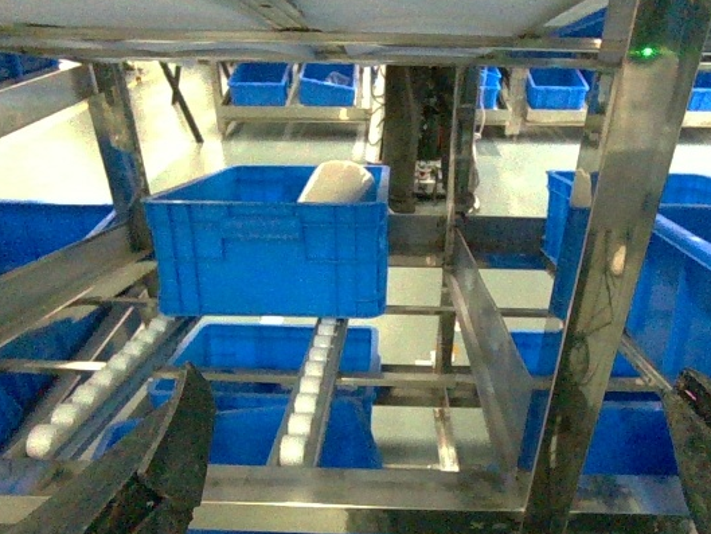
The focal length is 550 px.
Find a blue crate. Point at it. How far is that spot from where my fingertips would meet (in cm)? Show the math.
Where the fingertips would meet: at (441, 397), depth ≈ 10.0 cm
Blue crate: at (269, 242), depth ≈ 70.6 cm
Forward = object depth - fingertip depth = 70.6 - 10.0 = 60.6 cm
Right of the fingertips ≈ -17.1 cm
Down from the fingertips ≈ -6.4 cm
Total distance = √(forward² + right² + down²) = √(60.6² + (-17.1)² + (-6.4)²) = 63.3 cm
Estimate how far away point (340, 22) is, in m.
0.44
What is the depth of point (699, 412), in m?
0.09
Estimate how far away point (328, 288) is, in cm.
73.3
